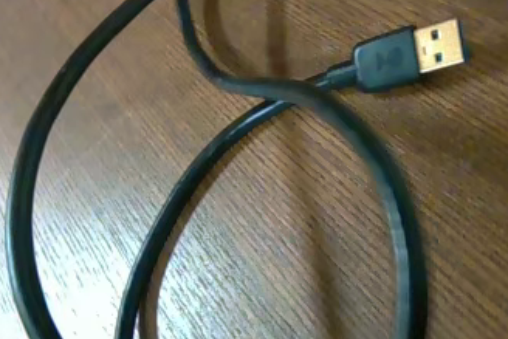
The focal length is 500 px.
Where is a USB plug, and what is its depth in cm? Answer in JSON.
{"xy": [405, 53], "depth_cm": 14.1}
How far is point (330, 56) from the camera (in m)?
0.17
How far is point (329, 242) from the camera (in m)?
0.14
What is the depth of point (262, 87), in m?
0.16
